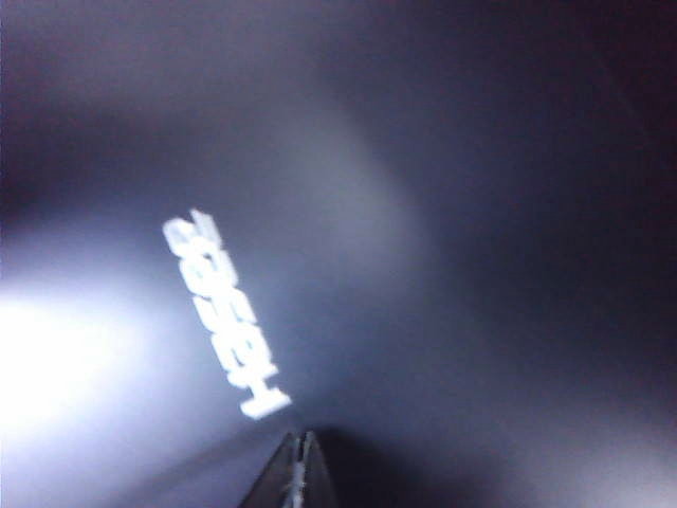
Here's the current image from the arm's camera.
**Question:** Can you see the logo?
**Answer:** Yes

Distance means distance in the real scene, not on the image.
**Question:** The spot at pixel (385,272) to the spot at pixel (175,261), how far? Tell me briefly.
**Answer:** roughly 0.052 m

